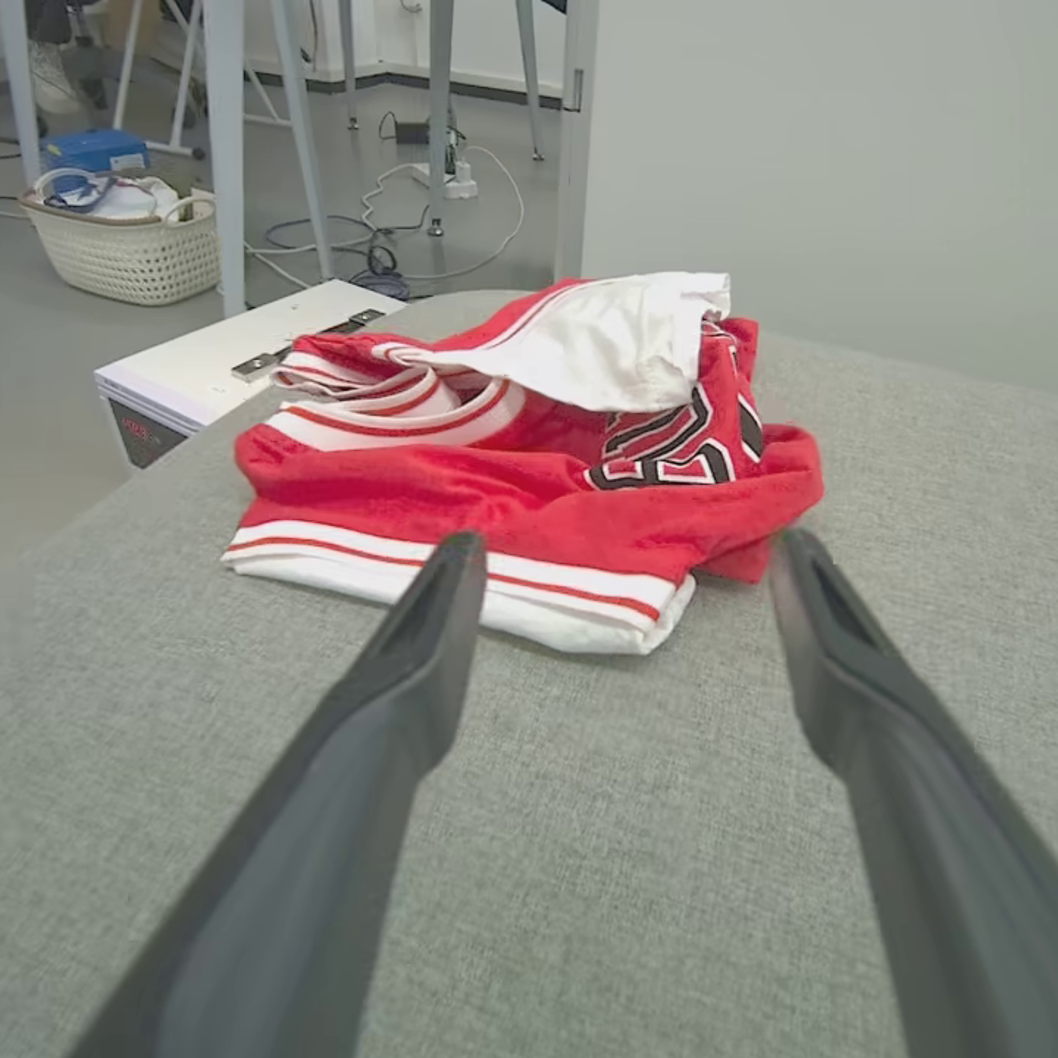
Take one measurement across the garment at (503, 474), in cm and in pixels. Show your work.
Physical size ≈ 21.4 cm
Edges: (255, 494), (816, 450)
Size in the image = √((816 − 255)² + (494 − 450)²) = 563 px
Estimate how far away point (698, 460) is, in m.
0.250
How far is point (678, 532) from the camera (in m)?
0.232
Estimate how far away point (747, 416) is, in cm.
26.7
